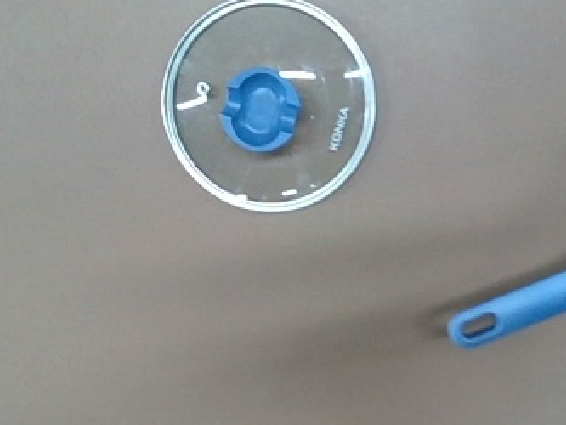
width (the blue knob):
2.1 in
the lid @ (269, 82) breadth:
6.7 in
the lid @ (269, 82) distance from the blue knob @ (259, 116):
1.0 in
